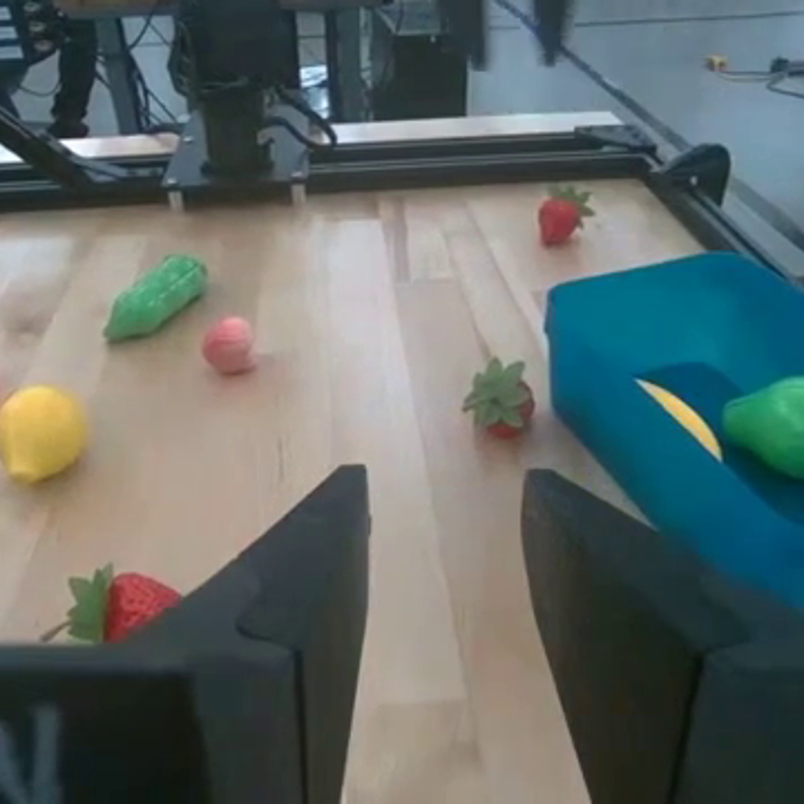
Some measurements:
Knock the strawberry at 499,403 into the pink ball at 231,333: which way does the pink ball go on camera, left or right?
=> left
If I tell someone standing where the camera is to look right of the strawberry at 499,403 to find the blue tupperware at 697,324, is that correct advice?
=> yes
Moving the pink ball only sideways to close the gap with the blue tupperware, does it go left or right?
=> right
